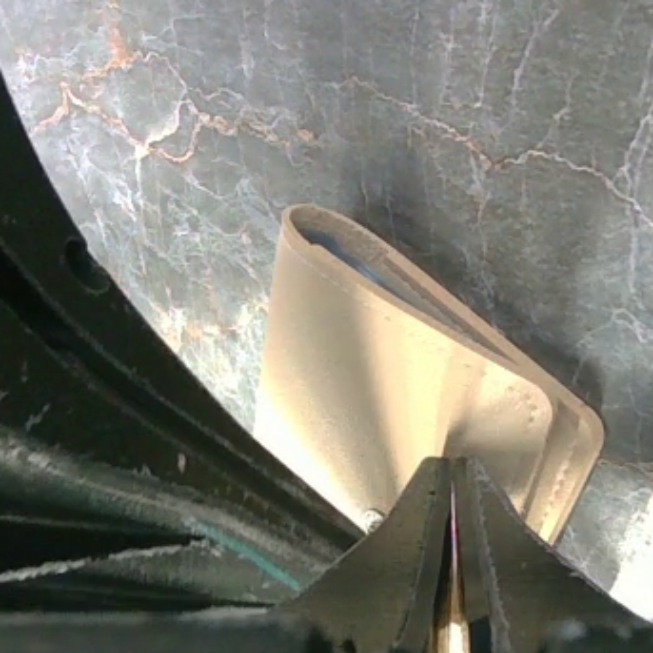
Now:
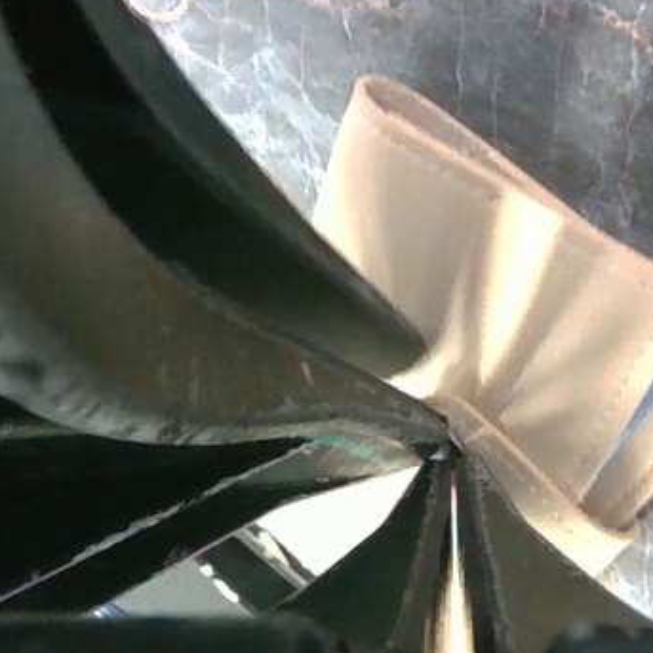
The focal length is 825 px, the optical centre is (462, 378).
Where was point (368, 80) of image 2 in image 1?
[292, 208]
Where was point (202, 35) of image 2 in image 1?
[204, 171]
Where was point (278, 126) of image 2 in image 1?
[259, 240]
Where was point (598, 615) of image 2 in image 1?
on the gripper
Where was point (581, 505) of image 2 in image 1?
hidden
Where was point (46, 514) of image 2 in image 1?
out of view
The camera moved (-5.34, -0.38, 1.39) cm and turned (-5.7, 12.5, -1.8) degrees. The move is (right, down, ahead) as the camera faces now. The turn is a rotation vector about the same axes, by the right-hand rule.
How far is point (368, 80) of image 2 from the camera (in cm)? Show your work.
Same point in image 1: (292, 208)
Lens distortion: small
Without the rotation = (292, 208) rotated by (5.7, -12.5, 1.8) degrees = (92, 95)
Shift in x = 92 − 368 = -276 px
Pixels from centre = 92 − 462 = -370 px
Depth = (focal length × move right − pixels from centre × move ahead) ÷ shift = (825 × (-5.34) − (-370) × 1.39) ÷ (-276) = (-4405.5 − (-514.3)) ÷ (-276) = -3891.2 ÷ (-276) = 14.1 cm
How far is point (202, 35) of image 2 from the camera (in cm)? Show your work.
Same point in image 1: (204, 171)
Lens distortion: small
Without the rotation = (204, 171) rotated by (5.7, -12.5, 1.8) degrees = (-16, 42)
Shift in x = -16 − 202 = -218 px
Pixels from centre = -16 − 462 = -478 px
Depth = (focal length × move right − pixels from centre × move ahead) ÷ shift = (825 × (-5.34) − (-478) × 1.39) ÷ (-218) = (-4405.5 − (-664.42)) ÷ (-218) = -3741.08 ÷ (-218) = 17.2 cm
